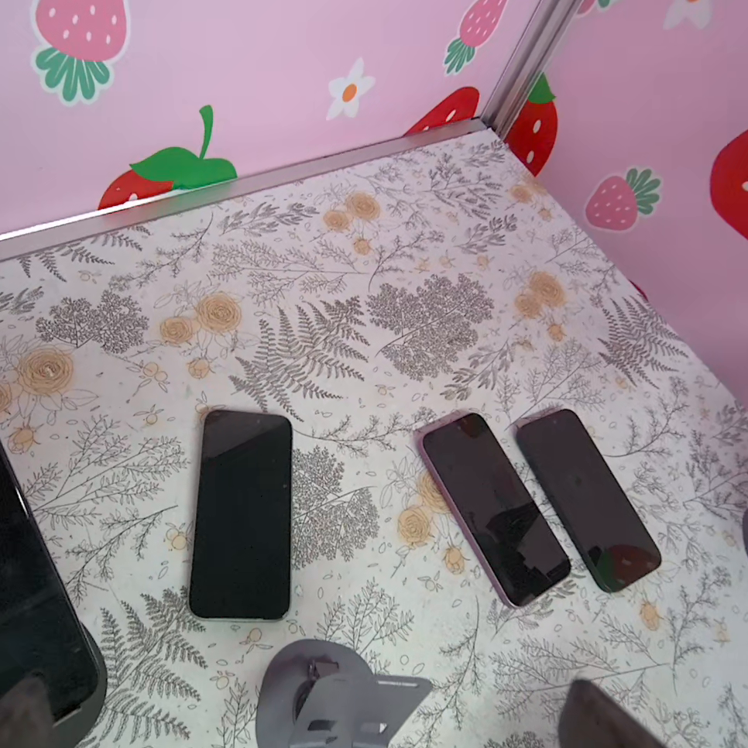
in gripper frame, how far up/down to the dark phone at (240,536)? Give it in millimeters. down: 154
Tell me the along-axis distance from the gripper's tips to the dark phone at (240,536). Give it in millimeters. 223
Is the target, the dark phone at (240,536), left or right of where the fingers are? left
